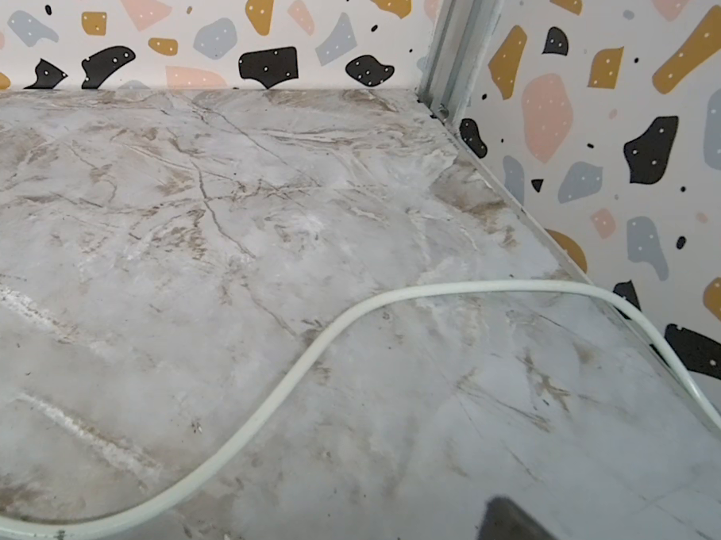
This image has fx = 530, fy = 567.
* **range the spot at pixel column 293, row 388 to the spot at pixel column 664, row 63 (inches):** 11.6
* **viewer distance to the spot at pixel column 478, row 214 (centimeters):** 37.3
